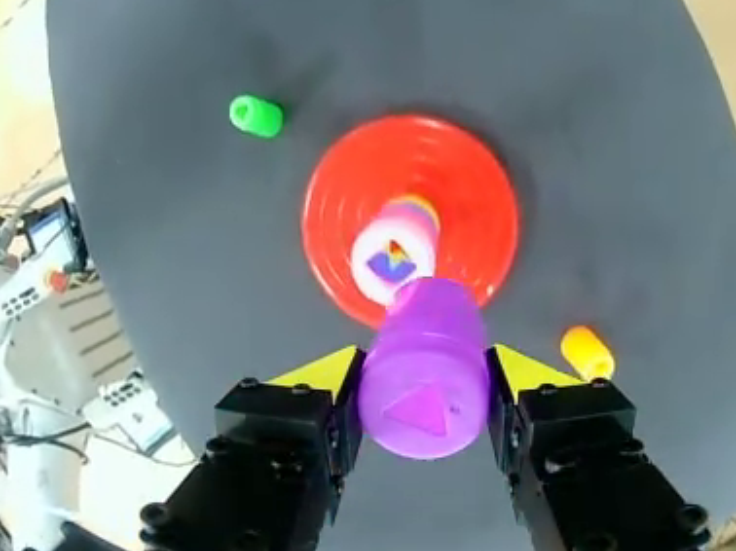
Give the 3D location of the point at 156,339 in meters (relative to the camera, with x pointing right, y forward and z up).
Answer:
(-0.228, 0.400, -0.076)

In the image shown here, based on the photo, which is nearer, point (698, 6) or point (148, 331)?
point (148, 331)

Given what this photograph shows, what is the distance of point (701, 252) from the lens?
0.949 feet

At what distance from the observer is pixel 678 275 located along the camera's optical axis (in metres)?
0.298

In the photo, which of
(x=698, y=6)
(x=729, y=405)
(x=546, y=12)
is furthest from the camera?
(x=698, y=6)

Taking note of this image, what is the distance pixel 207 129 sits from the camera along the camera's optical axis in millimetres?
341

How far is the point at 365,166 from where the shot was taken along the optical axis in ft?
0.995

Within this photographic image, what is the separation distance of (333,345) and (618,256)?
25.9 cm

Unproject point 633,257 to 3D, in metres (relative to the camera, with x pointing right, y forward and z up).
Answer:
(0.227, 0.303, 0.008)

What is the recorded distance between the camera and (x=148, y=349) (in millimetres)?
405

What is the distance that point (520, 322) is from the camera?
1.089 feet

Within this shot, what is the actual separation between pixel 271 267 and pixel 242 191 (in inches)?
2.79

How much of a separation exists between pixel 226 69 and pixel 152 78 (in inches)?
3.60

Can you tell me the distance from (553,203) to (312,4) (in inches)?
10.65

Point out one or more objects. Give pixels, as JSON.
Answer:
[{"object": "purple cylinder", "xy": [421, 376]}]

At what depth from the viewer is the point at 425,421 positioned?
0.265 ft

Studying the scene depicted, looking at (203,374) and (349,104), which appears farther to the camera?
(203,374)

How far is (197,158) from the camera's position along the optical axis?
34.8cm
